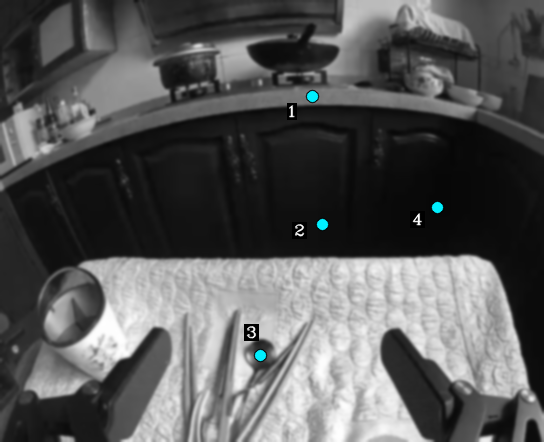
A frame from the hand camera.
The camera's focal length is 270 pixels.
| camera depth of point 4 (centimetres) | 84.9 |
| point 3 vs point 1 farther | point 1 |
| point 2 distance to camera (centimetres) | 90.9 |
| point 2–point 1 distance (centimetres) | 43.3 |
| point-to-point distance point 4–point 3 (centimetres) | 86.1 |
